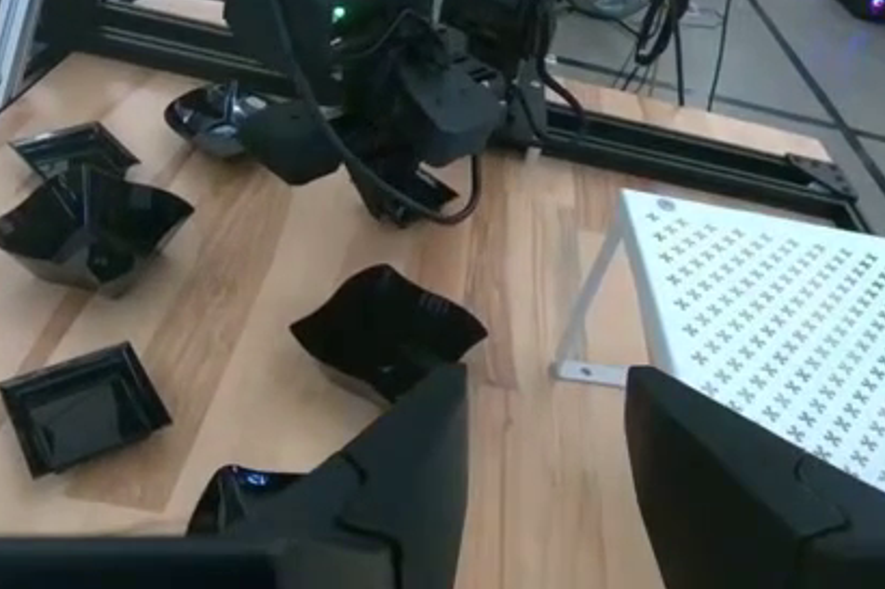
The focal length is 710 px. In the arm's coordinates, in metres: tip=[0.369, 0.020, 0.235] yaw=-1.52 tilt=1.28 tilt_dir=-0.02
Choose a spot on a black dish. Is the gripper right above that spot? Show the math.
Black dish: at (85, 234)
Spot straight below the gripper: below the picture
Error right in the picture ≈ -0.212 m
Error up in the picture ≈ 0.281 m
Picture right, in the arm's axes = (cos(yaw), sin(yaw)) = (cos(-1.52), sin(-1.52)) = (0.051, -0.999)
Picture up, in the arm's axes = (-sin(yaw), cos(yaw)) = (0.999, 0.051)
Move = error right · picture right + error up · picture up = -0.212 · (0.051, -0.999) + 0.281 · (0.999, 0.051) = (0.270, 0.226) m
Target = tip + move = (0.369, 0.020) + (0.270, 0.226) = (0.639, 0.246) m
Distance to move = √(0.270² + 0.226²) = 0.352 m
Lined up (within 0.02 m)? 0.352 ≥ 0.02, so no
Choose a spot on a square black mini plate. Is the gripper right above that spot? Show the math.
Square black mini plate: at (85, 408)
Spot straight below the gripper: below the picture
Error right in the picture ≈ -0.162 m
Error up in the picture ≈ 0.161 m
Picture right, in the arm's axes = (cos(yaw), sin(yaw)) = (cos(-1.52), sin(-1.52)) = (0.051, -0.999)
Picture up, in the arm's axes = (-sin(yaw), cos(yaw)) = (0.999, 0.051)
Move = error right · picture right + error up · picture up = -0.162 · (0.051, -0.999) + 0.161 · (0.999, 0.051) = (0.153, 0.170) m
Target = tip + move = (0.369, 0.020) + (0.153, 0.170) = (0.522, 0.190) m
Distance to move = √(0.153² + 0.170²) = 0.229 m
Lined up (within 0.02 m)? 0.229 ≥ 0.02, so no
